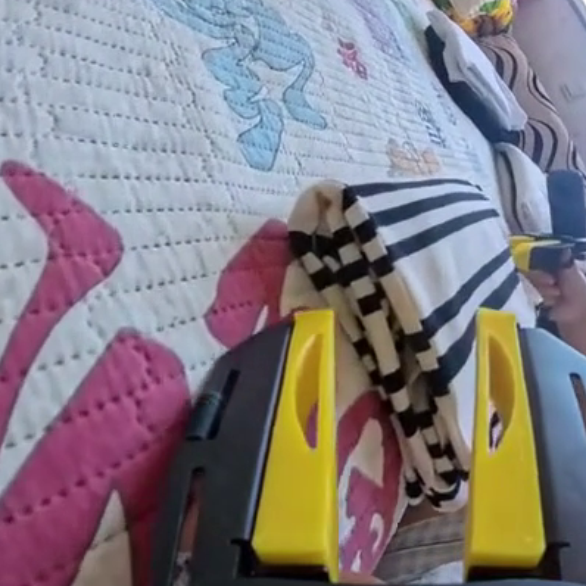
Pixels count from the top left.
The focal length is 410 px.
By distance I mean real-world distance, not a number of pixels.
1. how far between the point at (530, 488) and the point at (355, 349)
~0.13 m.
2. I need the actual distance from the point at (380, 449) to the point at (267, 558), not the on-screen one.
~0.13 m.
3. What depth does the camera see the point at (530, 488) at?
~0.06 m.
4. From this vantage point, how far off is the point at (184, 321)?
~0.14 m.
